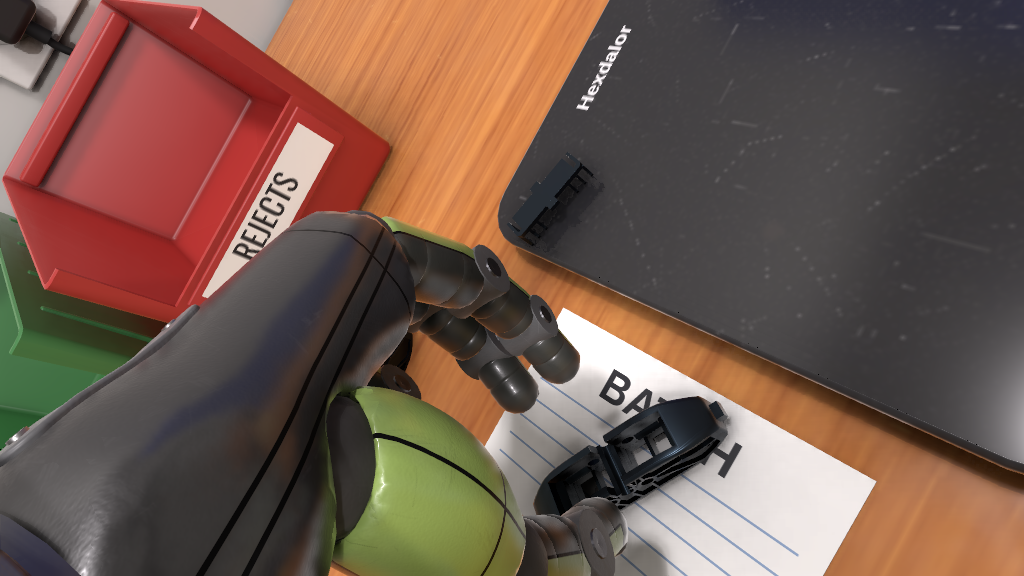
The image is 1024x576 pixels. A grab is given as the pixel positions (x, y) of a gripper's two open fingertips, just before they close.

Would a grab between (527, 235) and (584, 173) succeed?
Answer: No

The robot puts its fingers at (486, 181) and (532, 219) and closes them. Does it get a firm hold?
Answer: No

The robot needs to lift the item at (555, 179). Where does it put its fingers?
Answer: [[527, 185], [584, 222]]

